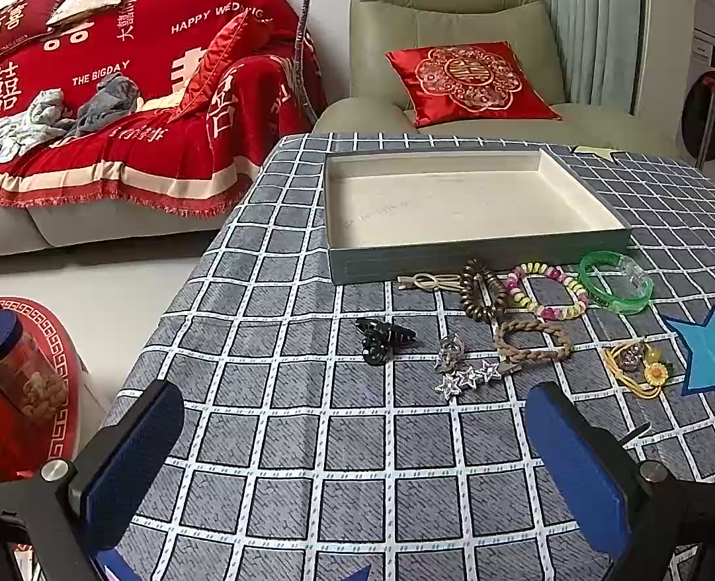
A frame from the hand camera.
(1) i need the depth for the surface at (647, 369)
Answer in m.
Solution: roughly 0.237m
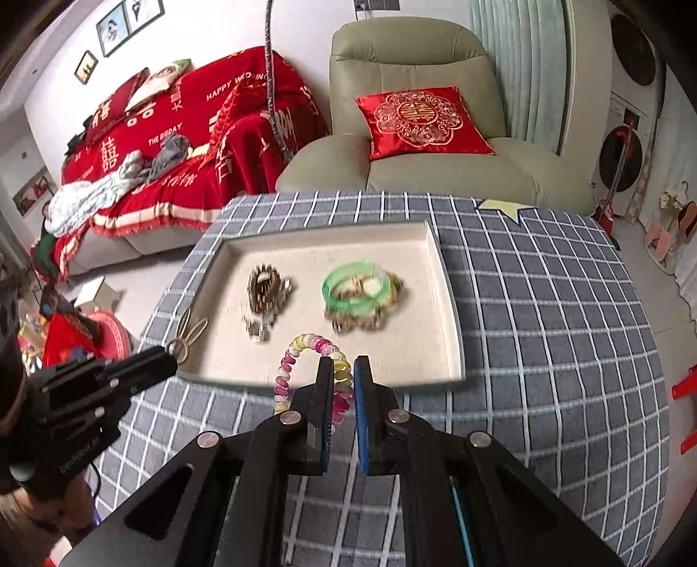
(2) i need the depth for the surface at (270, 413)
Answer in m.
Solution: roughly 0.232m
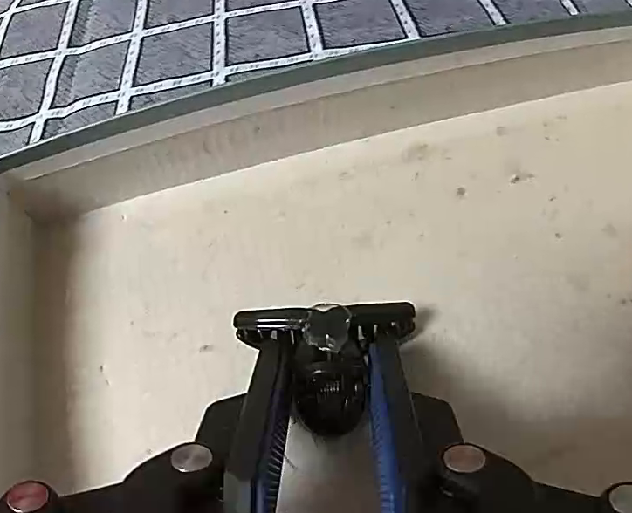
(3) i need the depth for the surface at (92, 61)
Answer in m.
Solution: roughly 0.214m
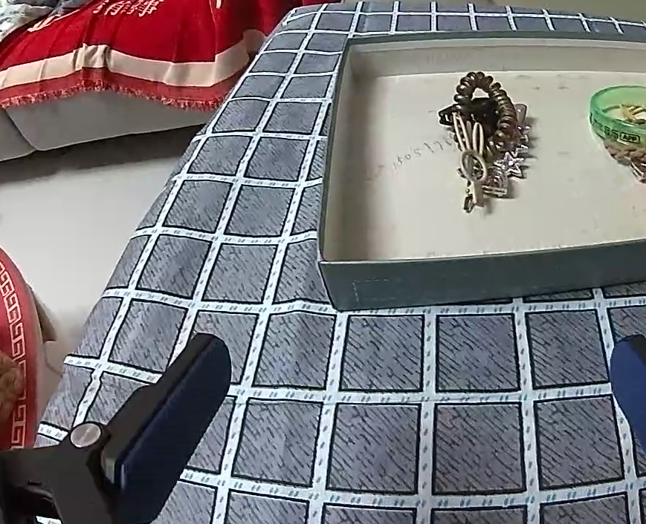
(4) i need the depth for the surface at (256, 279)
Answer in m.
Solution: roughly 0.232m
